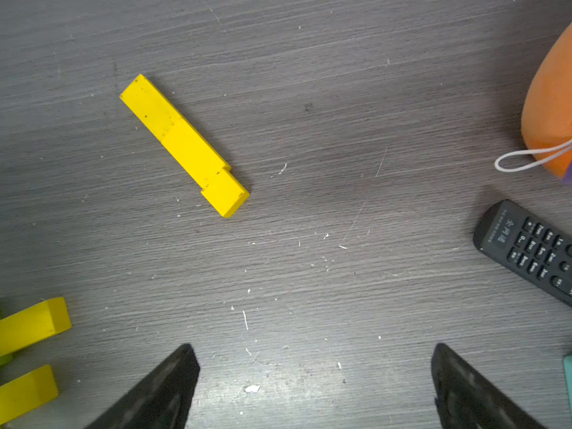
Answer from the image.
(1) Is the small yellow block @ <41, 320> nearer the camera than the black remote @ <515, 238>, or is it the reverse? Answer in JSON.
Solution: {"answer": "black remote"}
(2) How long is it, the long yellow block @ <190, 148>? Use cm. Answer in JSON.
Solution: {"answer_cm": 15.7}
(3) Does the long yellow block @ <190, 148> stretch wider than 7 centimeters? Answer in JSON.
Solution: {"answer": false}
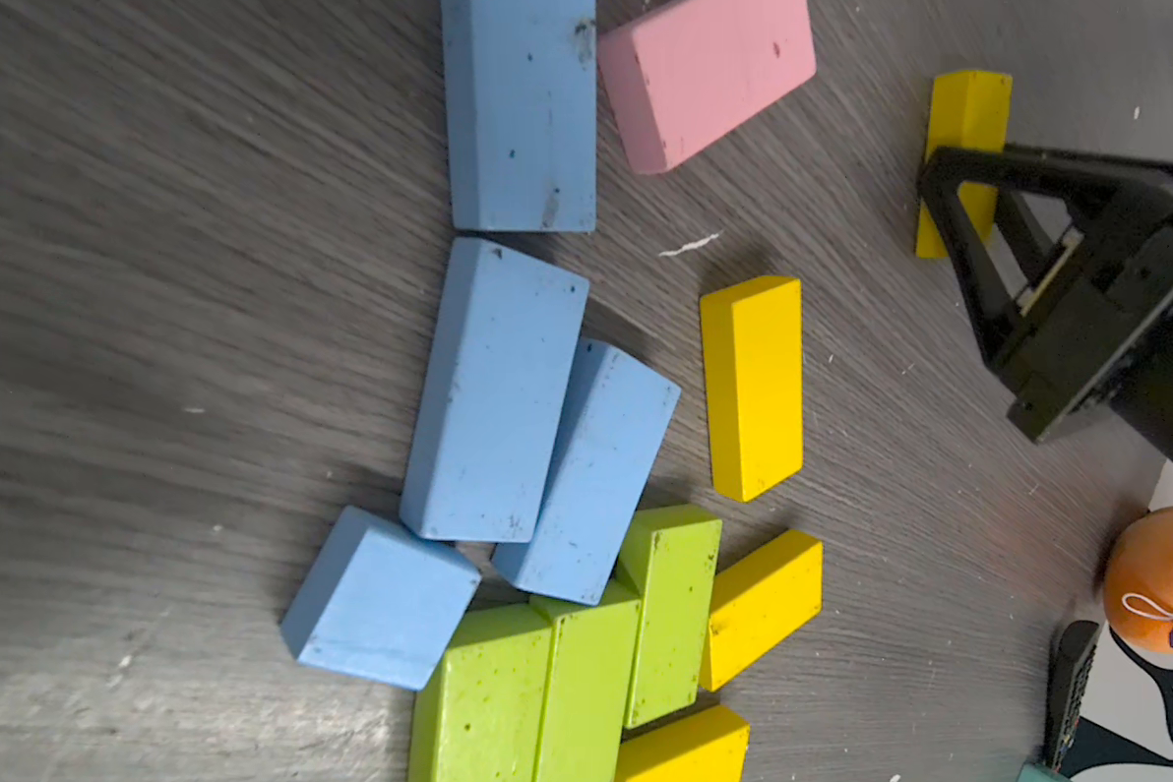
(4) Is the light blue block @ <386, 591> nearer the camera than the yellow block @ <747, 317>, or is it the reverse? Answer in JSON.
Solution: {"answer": "light blue block"}
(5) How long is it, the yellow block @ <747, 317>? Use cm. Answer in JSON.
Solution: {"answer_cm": 6.4}
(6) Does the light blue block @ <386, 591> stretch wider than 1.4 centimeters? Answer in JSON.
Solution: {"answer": true}
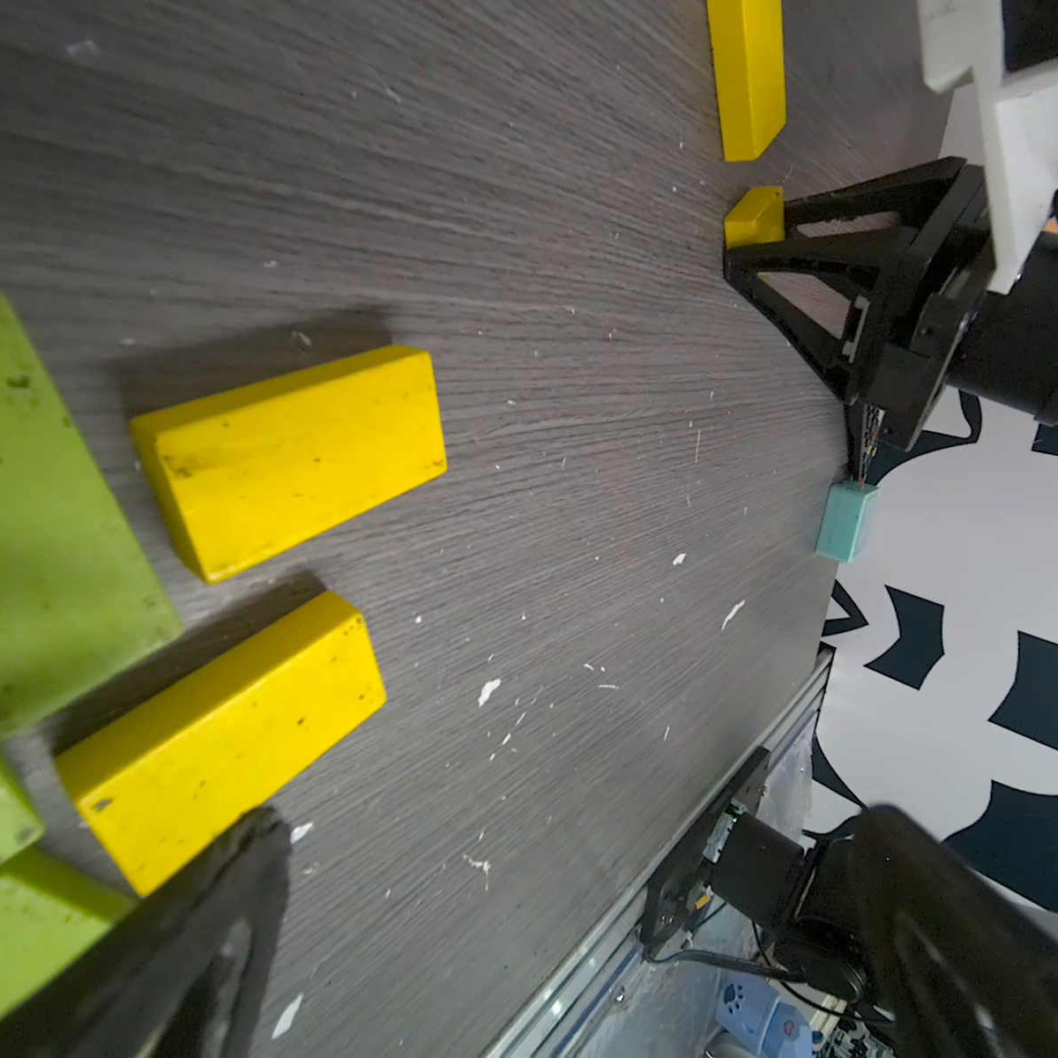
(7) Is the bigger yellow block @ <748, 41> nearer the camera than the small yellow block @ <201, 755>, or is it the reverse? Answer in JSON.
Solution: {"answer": "small yellow block"}
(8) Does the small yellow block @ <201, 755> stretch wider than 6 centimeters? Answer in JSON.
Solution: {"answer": false}
